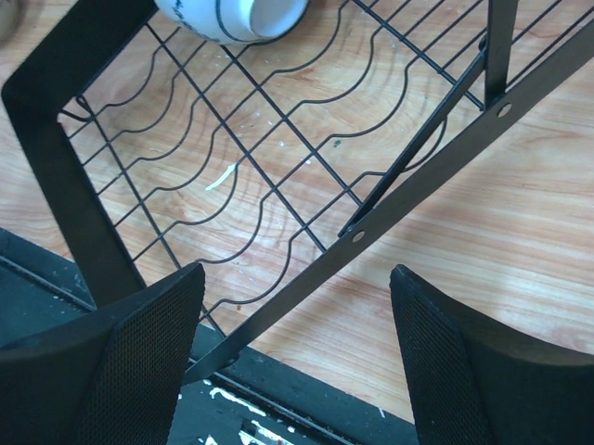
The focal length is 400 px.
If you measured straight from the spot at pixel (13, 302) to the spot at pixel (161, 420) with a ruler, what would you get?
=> 36.6 cm.
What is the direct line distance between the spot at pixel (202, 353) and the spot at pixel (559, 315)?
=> 23.2 cm.
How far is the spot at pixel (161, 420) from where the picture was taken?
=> 10.9 cm.
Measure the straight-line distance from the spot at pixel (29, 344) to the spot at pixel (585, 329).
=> 24.2 cm.
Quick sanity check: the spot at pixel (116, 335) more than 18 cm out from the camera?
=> No.
